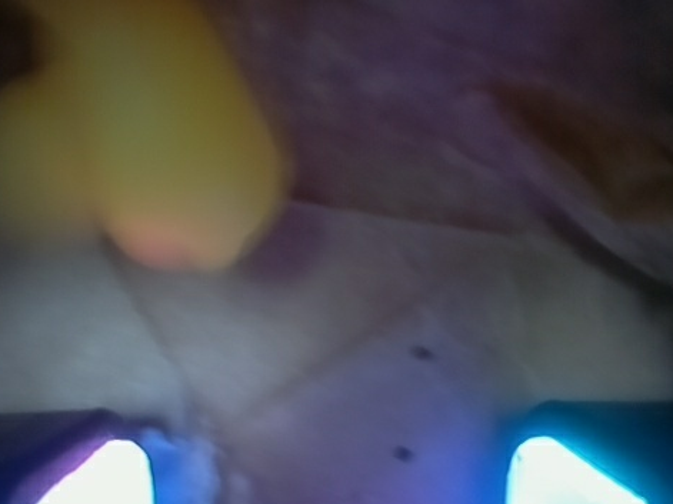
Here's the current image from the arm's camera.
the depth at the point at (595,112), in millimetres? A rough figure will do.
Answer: 71
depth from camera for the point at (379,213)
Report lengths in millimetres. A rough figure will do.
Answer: 79
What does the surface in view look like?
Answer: It is a pale, light-coloured surface with visible creases or seams and a darker purplish area beyond it.
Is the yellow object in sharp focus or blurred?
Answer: Blurred
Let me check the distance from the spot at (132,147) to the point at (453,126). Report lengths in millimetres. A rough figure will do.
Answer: 51
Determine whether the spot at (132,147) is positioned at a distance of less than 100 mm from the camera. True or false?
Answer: true
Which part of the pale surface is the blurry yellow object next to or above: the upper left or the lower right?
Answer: The upper left
